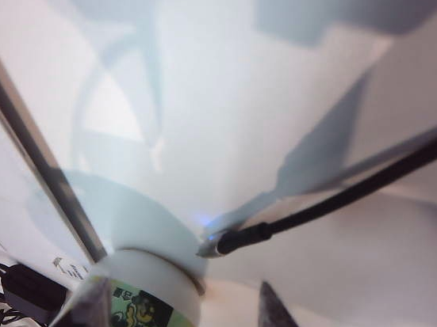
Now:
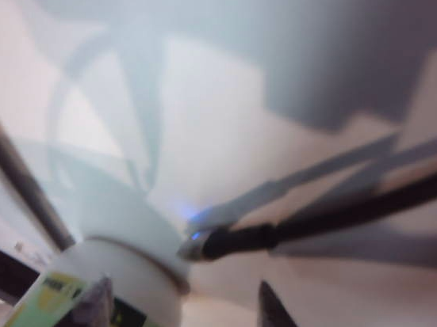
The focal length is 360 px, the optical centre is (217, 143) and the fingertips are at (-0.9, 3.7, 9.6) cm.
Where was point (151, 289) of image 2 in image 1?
[174, 287]
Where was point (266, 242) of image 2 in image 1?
[263, 235]
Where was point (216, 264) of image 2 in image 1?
[228, 256]
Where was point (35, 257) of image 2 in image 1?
[70, 271]
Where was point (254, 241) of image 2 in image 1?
[254, 235]
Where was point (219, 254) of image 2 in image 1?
[229, 249]
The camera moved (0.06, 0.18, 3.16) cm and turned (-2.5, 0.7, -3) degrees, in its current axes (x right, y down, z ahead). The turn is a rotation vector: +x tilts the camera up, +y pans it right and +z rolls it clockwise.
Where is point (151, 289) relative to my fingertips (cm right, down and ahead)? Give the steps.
In image 1: (174, 287)
Lens distortion: small
Corrected for the turn = (174, 287) rotated by (2.5, -0.7, 3) degrees = (163, 267)
Parallax in y = 267 - 289 = -22 px
Pixels from centre = 267 - 143 = 124 px
Depth = (focal length · move down - pixels from centre · move ahead) / parallax = (360 · 0.18 - 124 · 3.16) / (-22) = (64.8 - 391.84) / (-22) = -327.04 / (-22) = 14.9 cm
Right of the camera = (x - centre x) · depth / focal length = (151 - 217) · 14.9 / 360 = -2.7 cm
Down from the camera = (y - centre y) · depth / focal length = (289 - 143) · 14.9 / 360 = 6.0 cm
From the fingertips = (right, down, depth) - fingertips = (-2.7, 6.0, 14.9) - (-0.9, 3.7, 9.6) = (-1.8, 2.3, 5.3) cm
Between the fingers? no
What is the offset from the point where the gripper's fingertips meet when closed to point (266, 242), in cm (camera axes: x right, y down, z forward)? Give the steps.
In image 1: (263, 235)
Lens distortion: small
Corrected for the turn = (263, 235) rotated by (2.5, -0.7, 3) degrees = (254, 220)
Parallax in y = 220 - 242 = -22 px
Pixels from centre = 220 - 143 = 77 px
Depth = (focal length · move down - pixels from centre · move ahead) / parallax = (360 · 0.18 - 77 · 3.16) / (-22) = (64.8 - 243.32) / (-22) = -178.52 / (-22) = 8.1 cm
Right of the camera = (x - centre x) · depth / focal length = (266 - 217) · 8.1 / 360 = 1.1 cm
Down from the camera = (y - centre y) · depth / focal length = (242 - 143) · 8.1 / 360 = 2.2 cm
From the fingertips = (right, down, depth) - fingertips = (1.1, 2.2, 8.1) - (-0.9, 3.7, 9.6) = (2.0, -1.5, -1.5) cm
Between the fingers? no
